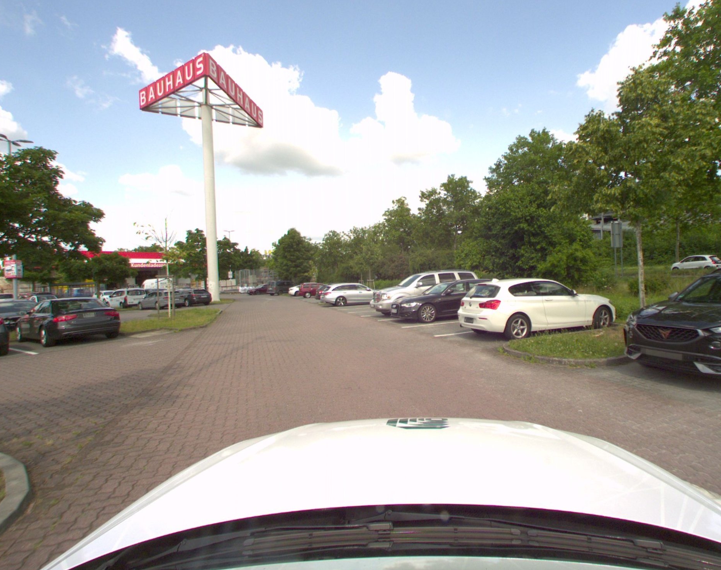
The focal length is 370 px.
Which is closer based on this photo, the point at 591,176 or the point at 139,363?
the point at 591,176

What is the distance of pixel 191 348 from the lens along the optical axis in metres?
10.4

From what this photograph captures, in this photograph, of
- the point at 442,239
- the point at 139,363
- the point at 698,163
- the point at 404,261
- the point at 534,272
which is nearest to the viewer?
the point at 698,163

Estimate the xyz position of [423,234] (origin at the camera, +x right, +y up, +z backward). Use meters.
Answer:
(8.17, 6.24, -46.07)

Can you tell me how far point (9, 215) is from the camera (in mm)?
13637

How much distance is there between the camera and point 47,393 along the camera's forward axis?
6.75 meters

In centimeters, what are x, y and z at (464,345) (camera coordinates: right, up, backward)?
(239, -135, -824)

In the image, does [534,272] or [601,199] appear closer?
[601,199]

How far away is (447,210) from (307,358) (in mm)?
36615

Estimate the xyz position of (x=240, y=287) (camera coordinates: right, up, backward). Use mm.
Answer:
(-20885, -375, -70887)

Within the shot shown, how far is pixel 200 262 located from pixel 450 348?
122 feet

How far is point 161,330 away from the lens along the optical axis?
586 inches

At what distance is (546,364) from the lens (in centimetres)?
595

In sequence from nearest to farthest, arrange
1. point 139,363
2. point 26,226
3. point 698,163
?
point 698,163 < point 139,363 < point 26,226

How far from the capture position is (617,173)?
7284 millimetres

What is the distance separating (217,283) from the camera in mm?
38057

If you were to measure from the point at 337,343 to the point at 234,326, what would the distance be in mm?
7196

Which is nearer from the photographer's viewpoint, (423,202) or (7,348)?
(7,348)

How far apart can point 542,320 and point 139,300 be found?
35.6 metres

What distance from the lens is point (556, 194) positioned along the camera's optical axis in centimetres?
824

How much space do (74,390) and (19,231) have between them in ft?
45.9

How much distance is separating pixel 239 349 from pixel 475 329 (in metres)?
5.85

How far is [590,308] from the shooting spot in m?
8.81
